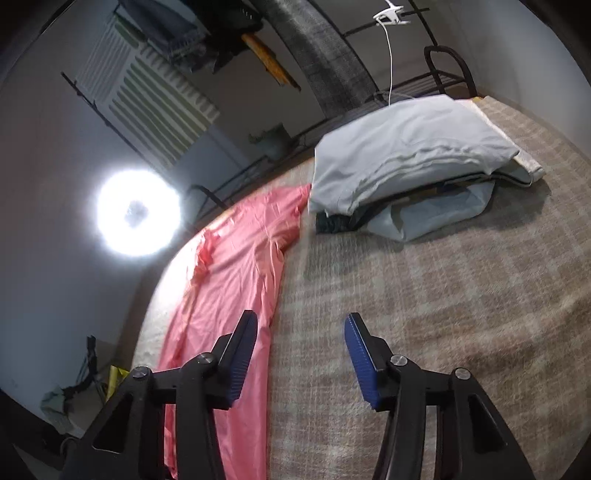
<question>How far does the camera sit from pixel (198, 214) in cm? Just the number.</question>
<answer>119.3</answer>
<question>How far does the camera sit from pixel (266, 264) in cm? Just the number.</question>
<answer>33.6</answer>
<question>How far does the camera sit from pixel (120, 247) in cm? Just the number.</question>
<answer>60.7</answer>
